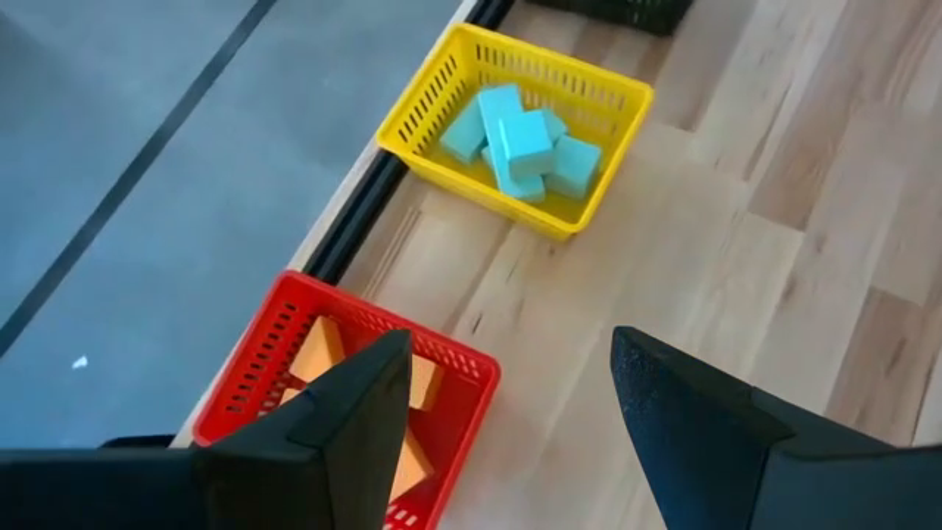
alignment offset from the tool axis to the teal foam cube at (524, 134) (millimeters): right by 21, up by 32
alignment offset from the tool axis to the yellow bin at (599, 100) (millimeters): right by 76, up by 53
alignment offset from the tool axis to the teal block at (570, 177) (millimeters): right by 54, up by 4
forward reach from the jaw tips to the yellow bin (millimeters): 251
fingertip approach offset of the orange block at (321, 348) (millimeters): 179
left/right shift for the orange block at (321, 348) (millimeters): left by 111
the teal foam cube at (524, 134) observed depth (millimeters): 302
